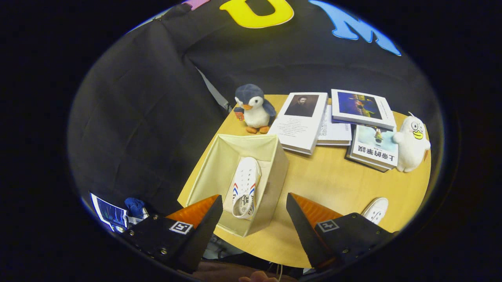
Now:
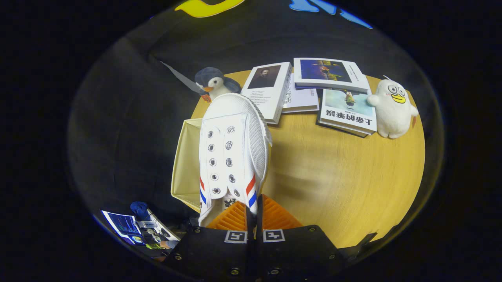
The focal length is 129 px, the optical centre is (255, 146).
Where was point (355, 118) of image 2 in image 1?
[381, 154]
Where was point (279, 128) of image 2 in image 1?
[310, 159]
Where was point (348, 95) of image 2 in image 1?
[377, 132]
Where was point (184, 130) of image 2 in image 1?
[215, 144]
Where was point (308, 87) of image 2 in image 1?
[343, 122]
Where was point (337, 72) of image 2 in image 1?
[370, 108]
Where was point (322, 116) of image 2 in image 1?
[354, 151]
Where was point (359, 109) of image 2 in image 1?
[385, 145]
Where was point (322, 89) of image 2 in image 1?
[356, 124]
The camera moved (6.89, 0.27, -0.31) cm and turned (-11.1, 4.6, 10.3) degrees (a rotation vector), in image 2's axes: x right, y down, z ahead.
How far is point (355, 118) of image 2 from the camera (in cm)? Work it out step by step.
Match in image 1: (381, 154)
Lens distortion: too large to triangulate
Depth by eye ≈ 25.6 cm
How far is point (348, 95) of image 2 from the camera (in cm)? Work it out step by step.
Match in image 1: (377, 132)
Lens distortion: too large to triangulate
Depth by eye ≈ 27.6 cm
